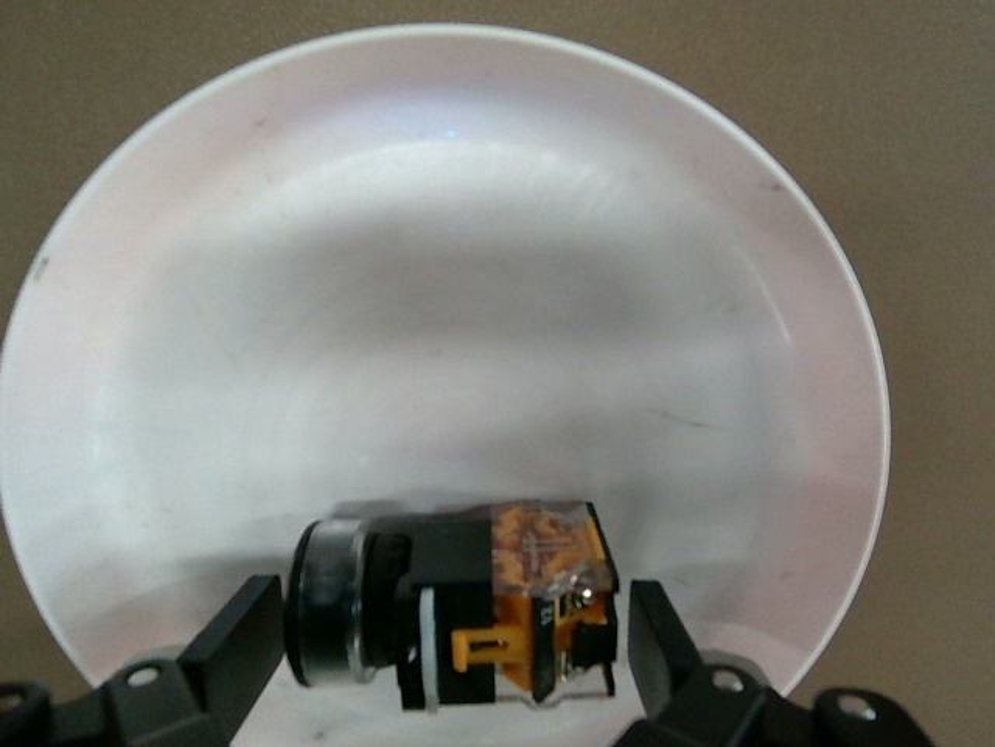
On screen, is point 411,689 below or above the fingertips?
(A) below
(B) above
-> A
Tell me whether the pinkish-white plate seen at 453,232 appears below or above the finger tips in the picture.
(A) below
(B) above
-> B
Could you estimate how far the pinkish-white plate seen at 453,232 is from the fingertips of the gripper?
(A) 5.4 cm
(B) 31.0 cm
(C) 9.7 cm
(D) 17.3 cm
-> C
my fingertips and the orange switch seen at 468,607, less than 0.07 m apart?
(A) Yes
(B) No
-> A
